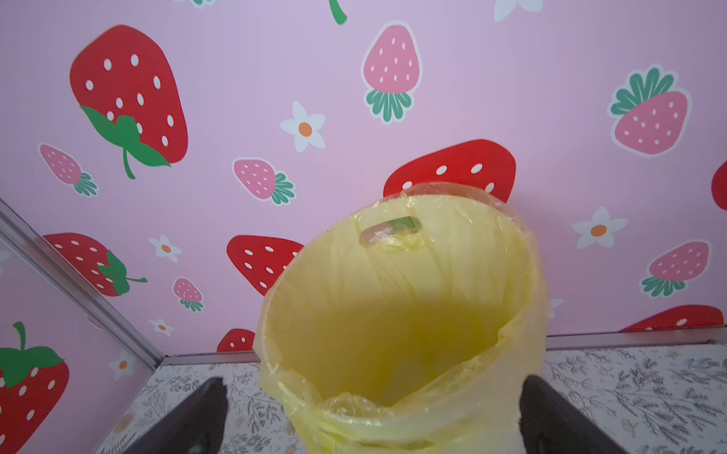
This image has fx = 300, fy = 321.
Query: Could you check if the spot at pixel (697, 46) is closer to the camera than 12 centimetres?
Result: No
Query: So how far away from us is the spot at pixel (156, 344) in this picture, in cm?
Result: 80.0 centimetres
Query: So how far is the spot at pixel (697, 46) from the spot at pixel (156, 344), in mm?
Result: 1096 millimetres
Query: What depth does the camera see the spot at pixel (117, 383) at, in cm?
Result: 74.7 centimetres
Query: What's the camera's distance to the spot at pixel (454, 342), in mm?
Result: 485 millimetres
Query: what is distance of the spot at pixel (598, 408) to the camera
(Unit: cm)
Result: 39.8 centimetres
